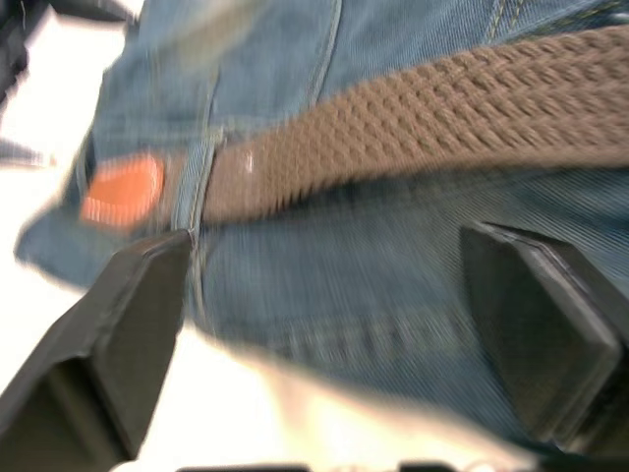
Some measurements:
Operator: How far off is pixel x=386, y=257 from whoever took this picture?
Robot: 11.2cm
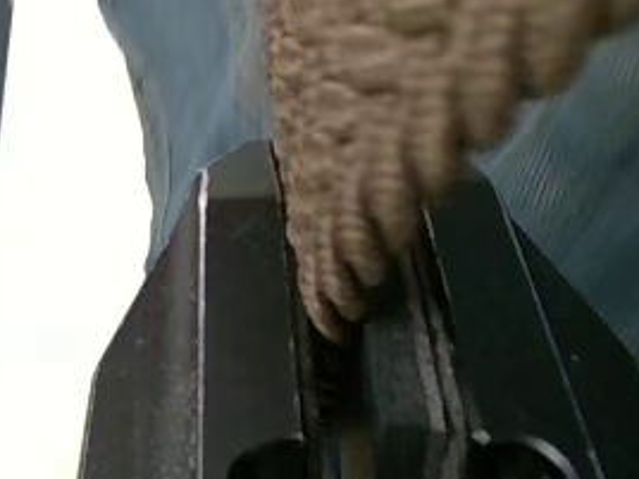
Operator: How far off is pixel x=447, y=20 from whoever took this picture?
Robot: 6.0cm
